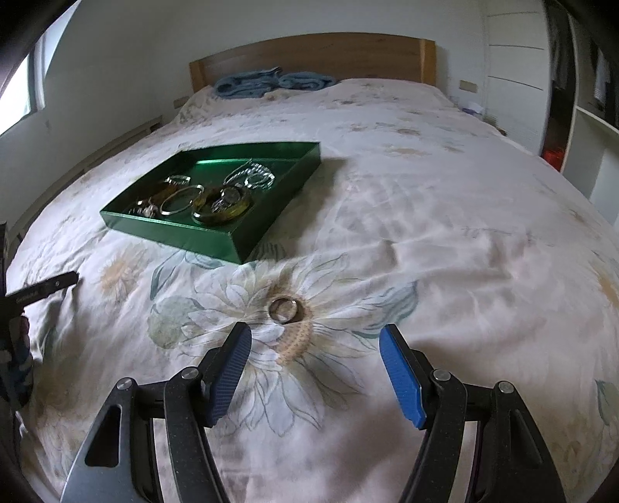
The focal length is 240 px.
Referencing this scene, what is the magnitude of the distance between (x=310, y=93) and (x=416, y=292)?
1366mm

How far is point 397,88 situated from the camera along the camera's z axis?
101.6 centimetres

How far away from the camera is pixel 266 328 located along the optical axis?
0.479 ft

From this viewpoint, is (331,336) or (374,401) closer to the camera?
(374,401)

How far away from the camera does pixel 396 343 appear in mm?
96

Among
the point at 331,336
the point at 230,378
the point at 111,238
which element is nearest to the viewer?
the point at 230,378

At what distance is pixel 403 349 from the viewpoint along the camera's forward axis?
0.091m

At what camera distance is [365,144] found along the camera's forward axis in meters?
0.368

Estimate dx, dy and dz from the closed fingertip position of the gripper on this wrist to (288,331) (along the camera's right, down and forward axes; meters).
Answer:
(-0.018, 0.006, 0.014)

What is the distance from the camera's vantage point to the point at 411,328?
0.437 feet

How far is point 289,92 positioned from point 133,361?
145.7cm

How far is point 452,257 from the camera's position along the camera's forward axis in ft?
0.557

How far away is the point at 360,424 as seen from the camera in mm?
99

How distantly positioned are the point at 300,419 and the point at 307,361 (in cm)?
3.5

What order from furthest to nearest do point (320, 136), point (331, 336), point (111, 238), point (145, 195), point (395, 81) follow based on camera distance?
point (395, 81) → point (320, 136) → point (145, 195) → point (111, 238) → point (331, 336)

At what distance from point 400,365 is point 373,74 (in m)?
1.791

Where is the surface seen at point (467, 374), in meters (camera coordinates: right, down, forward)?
(0.088, 0.064, 0.106)

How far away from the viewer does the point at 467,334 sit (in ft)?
0.402

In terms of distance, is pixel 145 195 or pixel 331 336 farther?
pixel 145 195

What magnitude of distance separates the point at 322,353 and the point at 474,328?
0.099 metres

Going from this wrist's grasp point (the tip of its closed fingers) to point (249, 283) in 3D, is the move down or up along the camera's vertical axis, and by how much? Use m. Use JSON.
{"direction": "up", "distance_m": 0.022}

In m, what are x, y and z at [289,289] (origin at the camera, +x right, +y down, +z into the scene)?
(-0.018, 0.018, 0.167)

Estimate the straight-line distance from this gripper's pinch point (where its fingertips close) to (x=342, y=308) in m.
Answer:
0.028

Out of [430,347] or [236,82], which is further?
[236,82]

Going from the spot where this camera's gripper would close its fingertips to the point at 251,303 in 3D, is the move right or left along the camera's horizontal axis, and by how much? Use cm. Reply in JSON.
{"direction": "left", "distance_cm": 4.5}

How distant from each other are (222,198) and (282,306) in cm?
16.6

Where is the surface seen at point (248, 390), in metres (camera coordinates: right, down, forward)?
(-0.037, 0.071, 0.117)
